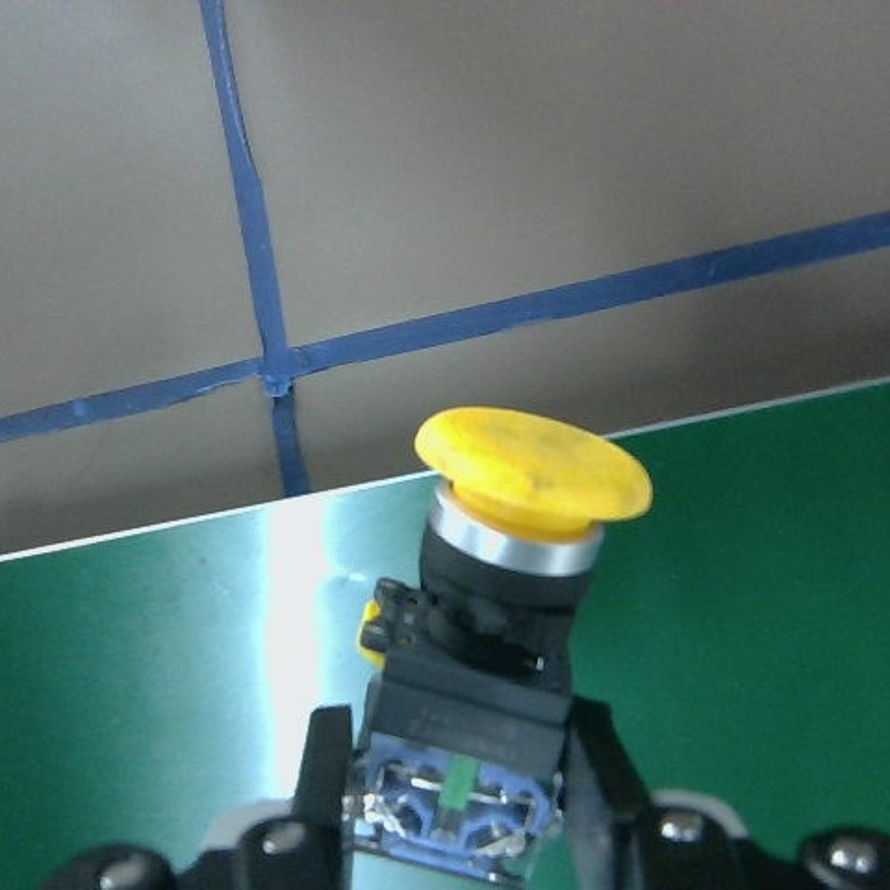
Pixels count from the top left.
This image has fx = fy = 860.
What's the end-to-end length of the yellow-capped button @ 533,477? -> 4.2 cm
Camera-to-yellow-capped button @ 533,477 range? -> 14.3 cm
